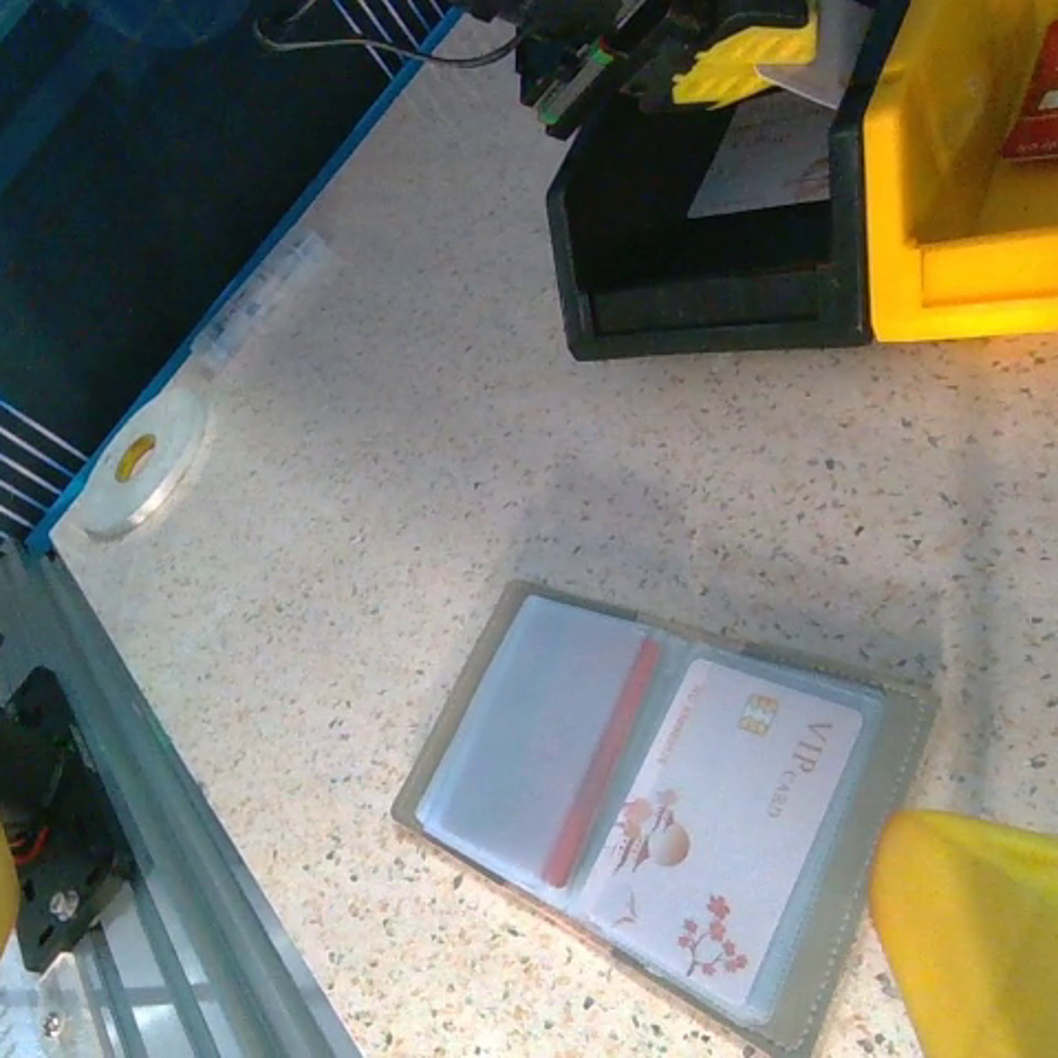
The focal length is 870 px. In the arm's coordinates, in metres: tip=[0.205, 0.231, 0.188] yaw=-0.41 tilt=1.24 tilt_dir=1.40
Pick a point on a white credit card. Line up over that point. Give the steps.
White credit card: at (721, 825)
Going straight down, the gripper lands: below the picture
Error right in the picture ≈ -0.017 m
Error up in the picture ≈ 0.062 m
Picture right, in the arm's axes = (cos(yaw), sin(yaw)) = (cos(-0.41), sin(-0.41)) = (0.917, -0.399)
Picture up, in the arm's axes = (-sin(yaw), cos(yaw)) = (0.399, 0.917)
Move = error right × picture right + error up × picture up = -0.017 × (0.917, -0.399) + 0.062 × (0.399, 0.917) = (0.009, 0.064) m
Target = tip + move = (0.205, 0.231) + (0.009, 0.064) = (0.214, 0.295) m
Length of the move = √(0.009² + 0.064²) = 0.065 m
Lined up before moving (within 0.02 m)? 0.065 ≥ 0.02, so no
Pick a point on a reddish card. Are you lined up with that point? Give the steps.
Reddish card: at (602, 761)
Going straight down, the gripper lands: below the picture
Error right in the picture ≈ -0.050 m
Error up in the picture ≈ 0.090 m
Picture right, in the arm's axes = (cos(yaw), sin(yaw)) = (cos(-0.41), sin(-0.41)) = (0.917, -0.399)
Picture up, in the arm's axes = (-sin(yaw), cos(yaw)) = (0.399, 0.917)
Move = error right × picture right + error up × picture up = -0.050 × (0.917, -0.399) + 0.090 × (0.399, 0.917) = (-0.010, 0.102) m
Target = tip + move = (0.205, 0.231) + (-0.010, 0.102) = (0.195, 0.333) m
Length of the move = √((-0.010)² + 0.102²) = 0.102 m
Lined up (within 0.02 m)? 0.102 ≥ 0.02, so no
